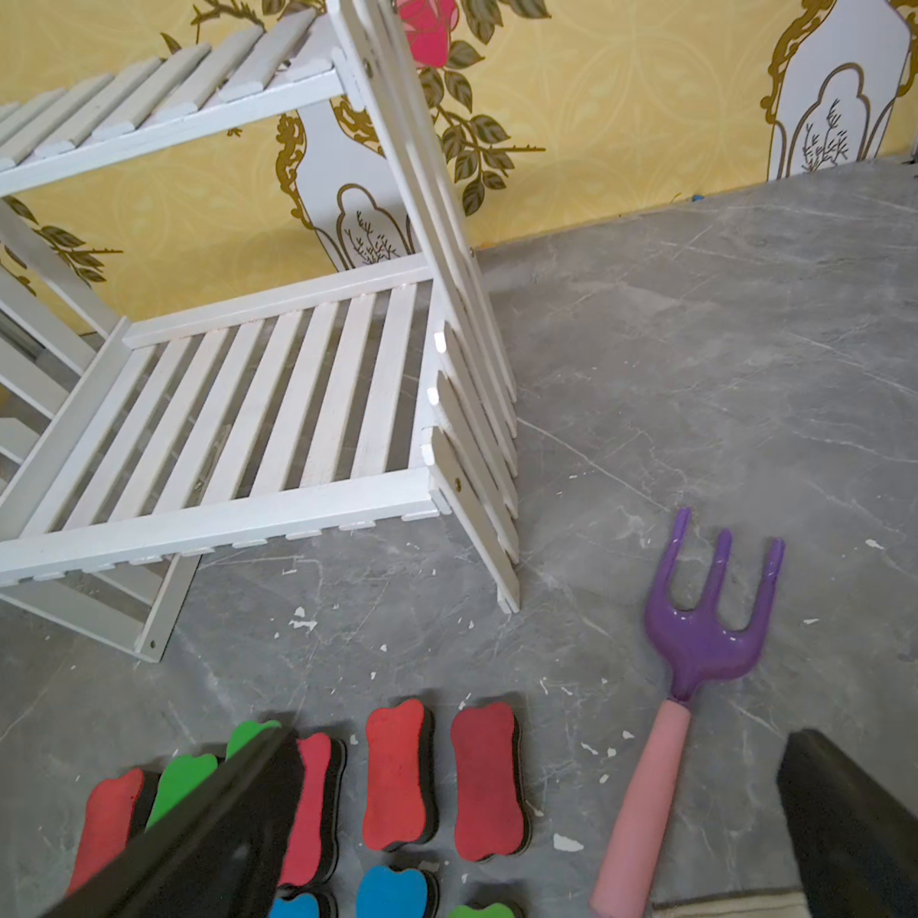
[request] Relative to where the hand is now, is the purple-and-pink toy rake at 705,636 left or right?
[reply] right
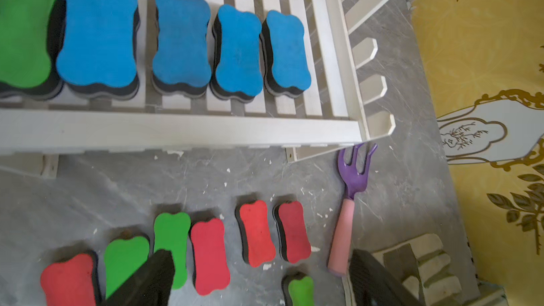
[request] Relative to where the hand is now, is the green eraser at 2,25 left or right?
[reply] left
